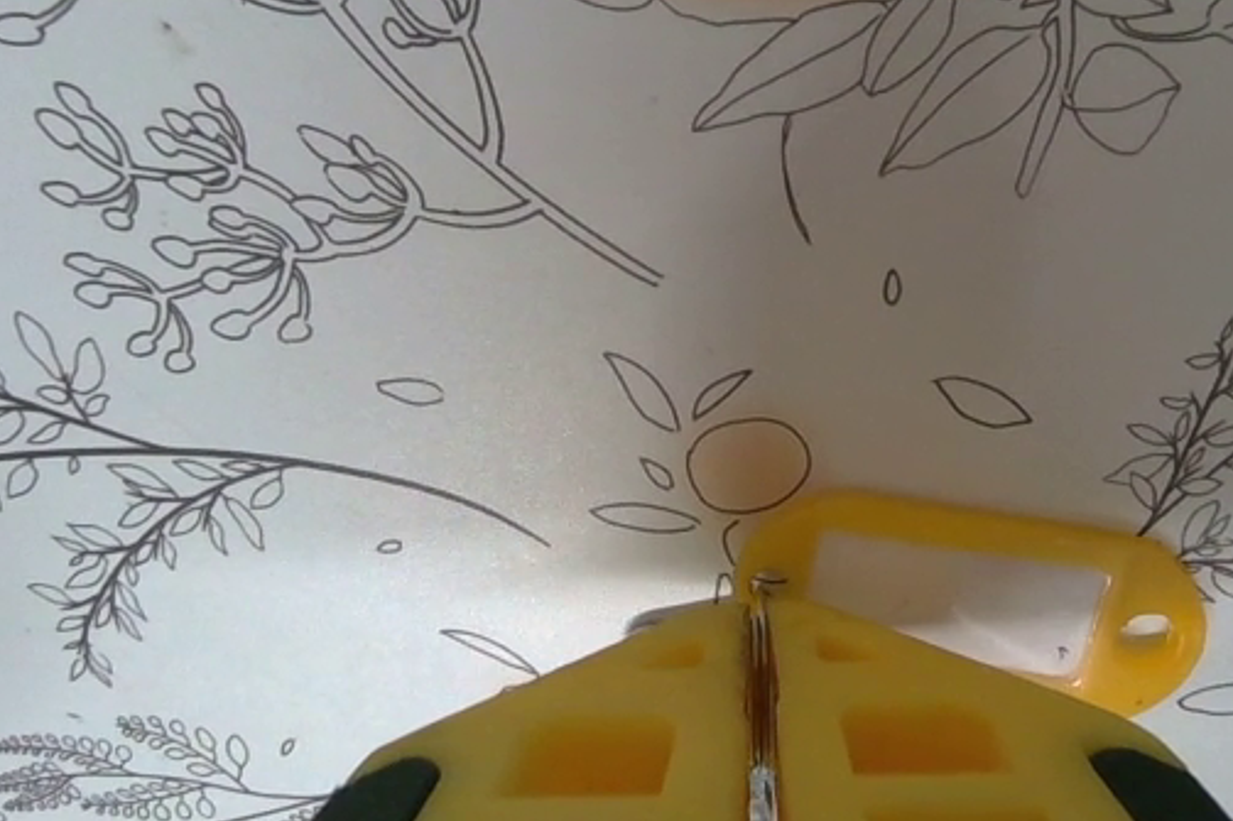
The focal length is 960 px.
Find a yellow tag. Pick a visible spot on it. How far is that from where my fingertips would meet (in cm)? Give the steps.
Where the fingertips would meet: pixel (759, 645), depth ≈ 9.3 cm
Yellow tag: pixel (974, 589), depth ≈ 9.9 cm
Forward = object depth - fingertip depth = 9.9 - 9.3 = 0.6 cm
Right of the fingertips ≈ 2.2 cm
Down from the fingertips ≈ -0.3 cm
Straight-line distance = √(forward² + right² + down²) = √(0.6² + 2.2² + (-0.3)²) = 2.3 cm
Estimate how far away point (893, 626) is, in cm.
10.2
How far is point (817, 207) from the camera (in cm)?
8.9
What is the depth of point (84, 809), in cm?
12.2
